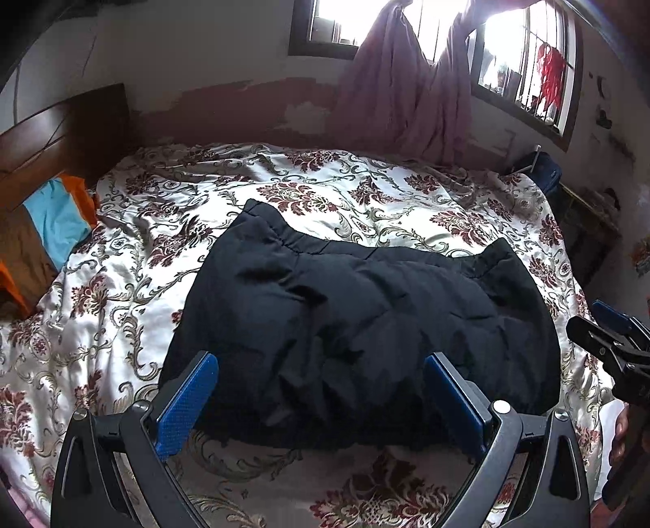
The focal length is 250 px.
From where this photo was taken, how far away is point (492, 405) (cm)?
approximately 6.5 cm
At what distance from the camera does point (369, 215) appear (cm)?
approximately 63.2 cm
Estimate the real-world distance between point (214, 254) and point (492, 405). Use cm.
approximately 25.7 cm
Check: point (214, 254) nearer than 50 cm to camera?
yes
